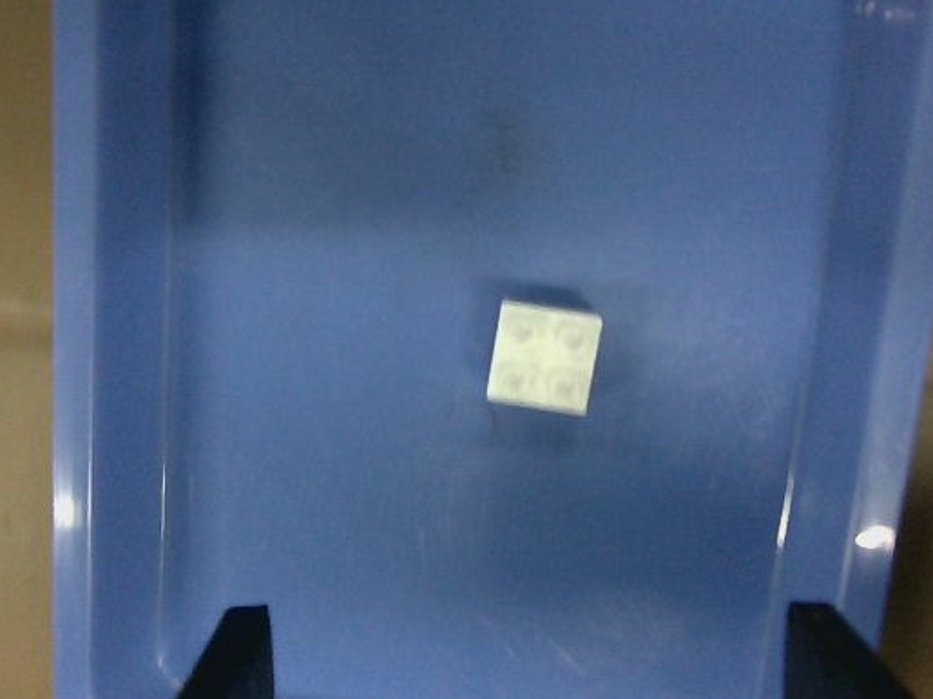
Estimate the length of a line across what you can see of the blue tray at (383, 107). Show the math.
True span ≈ 26.8 cm
Edges: (57, 311), (932, 311)
Span in the image = 932 − 57 = 875 px
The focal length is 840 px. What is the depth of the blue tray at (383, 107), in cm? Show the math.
Depth = focal length × true span / span in the image = 840 × 26.8 / 875 = 25.7 cm
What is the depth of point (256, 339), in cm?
29.4
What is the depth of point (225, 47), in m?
0.28
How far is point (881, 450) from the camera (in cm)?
25.6
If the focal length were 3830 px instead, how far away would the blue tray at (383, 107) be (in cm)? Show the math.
Depth = focal length × true span / span in the image = 3830 × 26.8 / 875 = 117.3 cm
